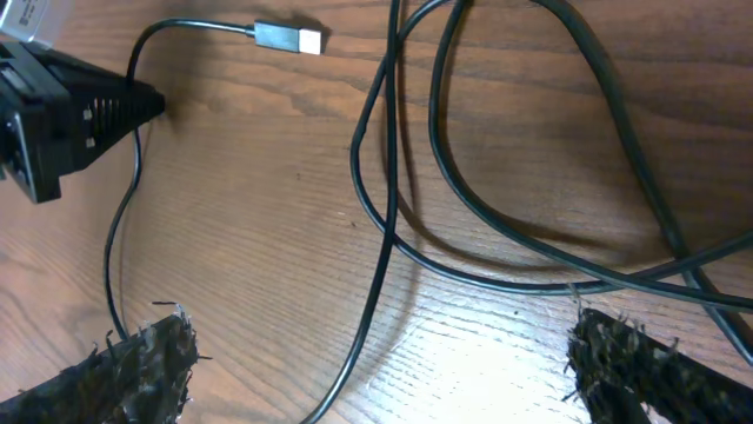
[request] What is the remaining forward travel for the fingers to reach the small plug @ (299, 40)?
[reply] Along where the gripper points, the separation between its tips and the small plug @ (299, 40) is 17.8 cm.
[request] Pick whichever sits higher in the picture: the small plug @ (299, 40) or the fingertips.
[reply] The small plug @ (299, 40) is higher in the picture.
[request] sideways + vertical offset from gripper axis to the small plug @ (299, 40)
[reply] The alignment correction needed for the small plug @ (299, 40) in the gripper's own frame is 4.5 cm left and 6.9 cm up.
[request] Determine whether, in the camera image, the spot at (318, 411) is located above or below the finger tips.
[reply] The spot at (318, 411) appears below the finger tips in the camera image.
